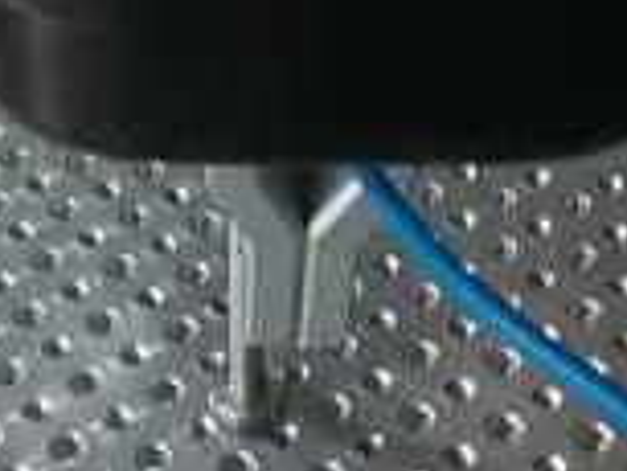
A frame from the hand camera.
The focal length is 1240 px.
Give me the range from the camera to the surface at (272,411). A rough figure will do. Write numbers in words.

Twelve inches

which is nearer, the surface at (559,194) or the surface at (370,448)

The surface at (370,448)

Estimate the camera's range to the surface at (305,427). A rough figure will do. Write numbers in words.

Twelve inches

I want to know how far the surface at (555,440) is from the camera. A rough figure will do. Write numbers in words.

Twelve inches

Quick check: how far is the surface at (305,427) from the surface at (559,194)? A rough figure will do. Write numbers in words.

Four inches

